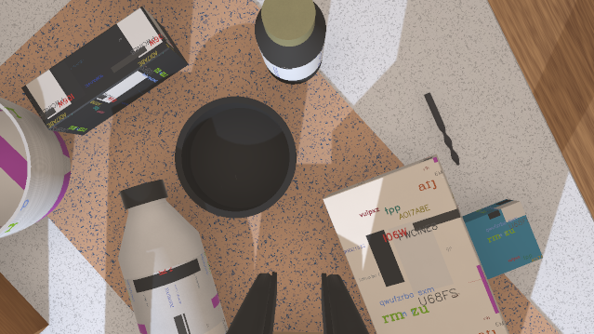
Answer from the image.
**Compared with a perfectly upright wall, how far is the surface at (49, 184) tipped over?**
roughly 6°

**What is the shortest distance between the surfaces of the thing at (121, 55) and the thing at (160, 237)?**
roughly 5.7 centimetres

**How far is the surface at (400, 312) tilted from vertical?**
roughly 72°

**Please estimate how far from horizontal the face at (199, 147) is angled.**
roughly 0°

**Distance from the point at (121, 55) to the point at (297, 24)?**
roughly 12.5 centimetres

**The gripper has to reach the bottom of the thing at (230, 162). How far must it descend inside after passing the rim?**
roughly 2.2 centimetres

